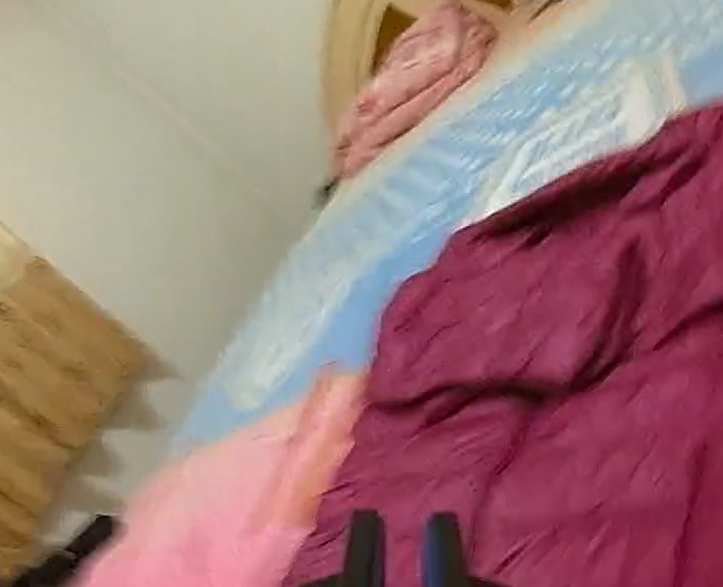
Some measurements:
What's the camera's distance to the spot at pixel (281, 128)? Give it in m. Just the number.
2.557
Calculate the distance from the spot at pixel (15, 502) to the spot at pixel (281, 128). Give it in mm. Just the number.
1725
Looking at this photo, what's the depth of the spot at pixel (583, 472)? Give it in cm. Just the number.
31.7
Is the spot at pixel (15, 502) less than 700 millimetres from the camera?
Nope
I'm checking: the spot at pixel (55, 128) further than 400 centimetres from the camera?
Nope
